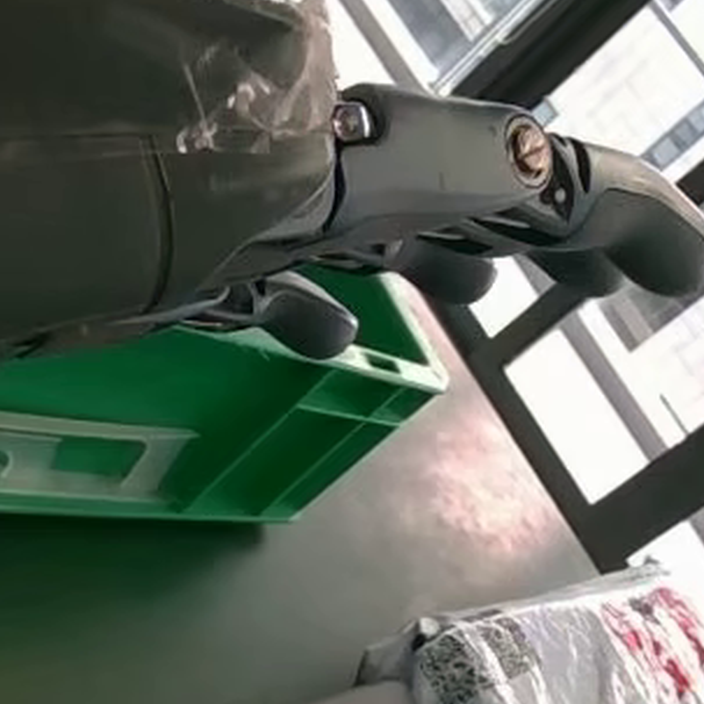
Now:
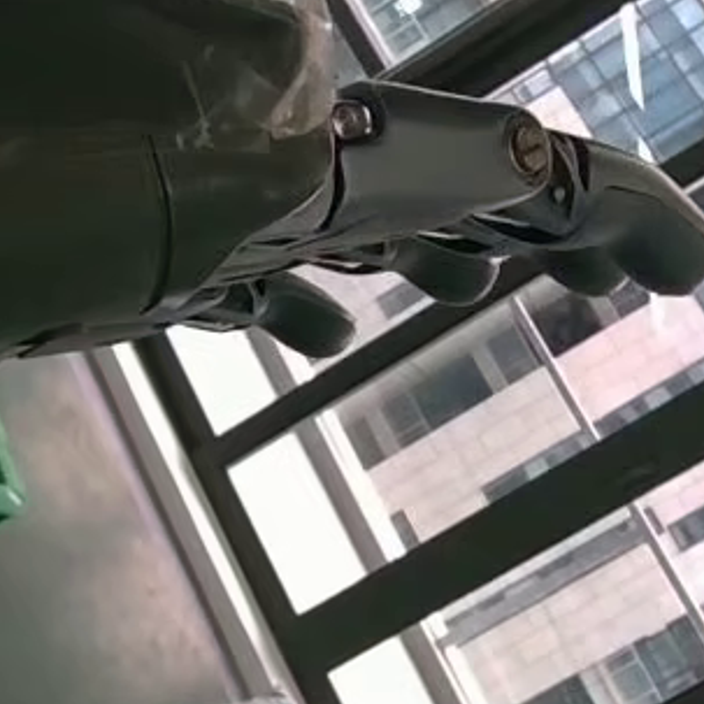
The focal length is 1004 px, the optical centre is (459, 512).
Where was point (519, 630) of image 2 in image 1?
out of view
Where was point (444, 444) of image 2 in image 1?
[699, 323]
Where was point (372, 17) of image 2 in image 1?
out of view
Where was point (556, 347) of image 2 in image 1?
out of view
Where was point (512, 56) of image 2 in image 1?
out of view
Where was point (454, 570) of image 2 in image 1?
out of view
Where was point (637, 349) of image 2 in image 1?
out of view
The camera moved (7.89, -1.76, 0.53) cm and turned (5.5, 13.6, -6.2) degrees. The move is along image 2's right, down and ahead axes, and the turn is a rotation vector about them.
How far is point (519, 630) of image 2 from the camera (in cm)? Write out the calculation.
In image 1: out of view, so can't triangulate
Estimated depth ~ 279.0 cm
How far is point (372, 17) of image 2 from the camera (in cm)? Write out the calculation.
In image 1: out of view, so can't triangulate
Estimated depth ~ 311.7 cm
